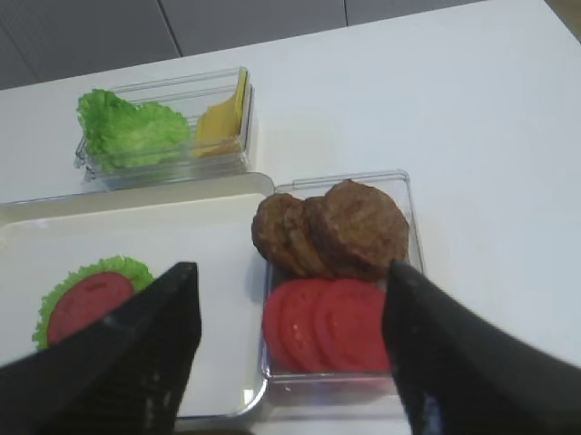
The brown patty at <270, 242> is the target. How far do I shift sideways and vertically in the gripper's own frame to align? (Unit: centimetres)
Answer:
Left 2 centimeters; down 10 centimeters
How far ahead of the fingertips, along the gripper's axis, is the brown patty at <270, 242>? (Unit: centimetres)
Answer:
Approximately 23 centimeters
